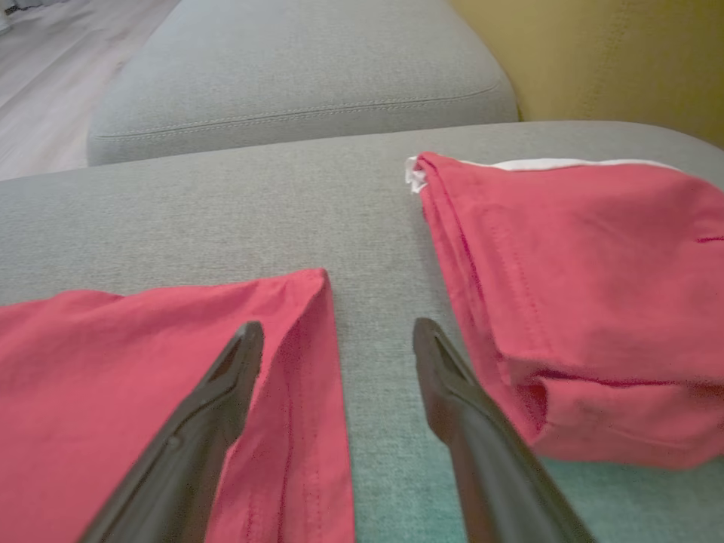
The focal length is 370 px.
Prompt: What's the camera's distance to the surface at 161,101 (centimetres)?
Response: 44 centimetres

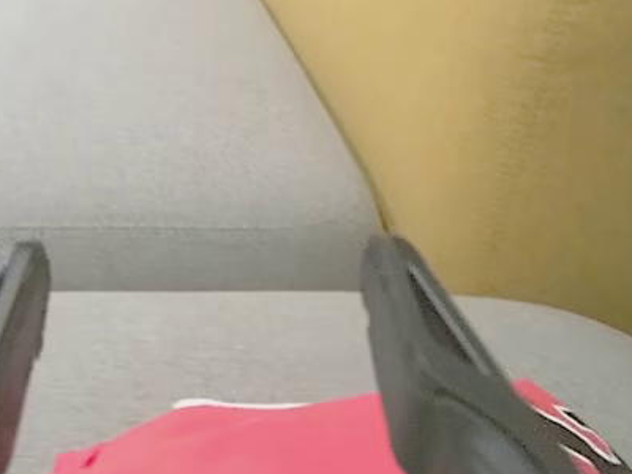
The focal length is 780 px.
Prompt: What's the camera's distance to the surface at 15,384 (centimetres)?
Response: 9 centimetres

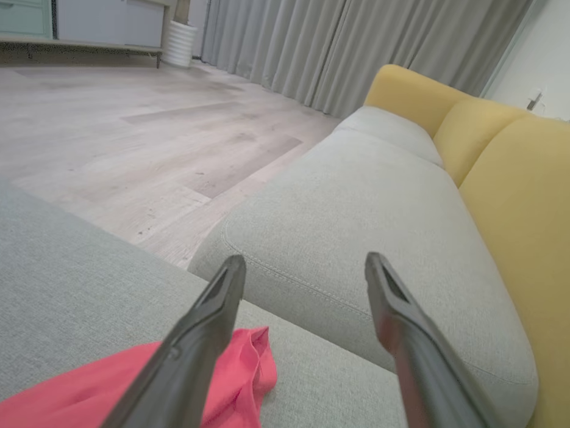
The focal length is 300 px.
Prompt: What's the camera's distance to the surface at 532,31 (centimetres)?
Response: 219 centimetres

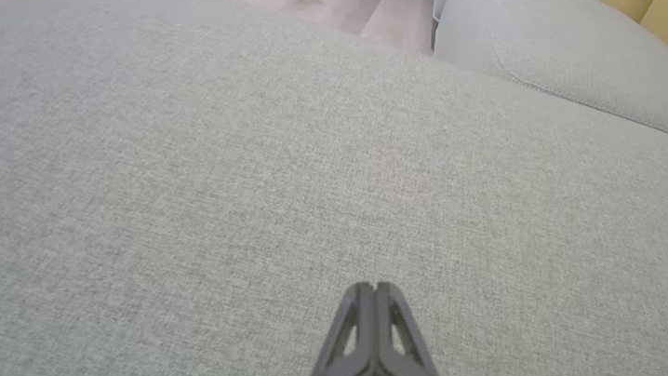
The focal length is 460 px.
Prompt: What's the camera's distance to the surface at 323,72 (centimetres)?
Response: 34 centimetres

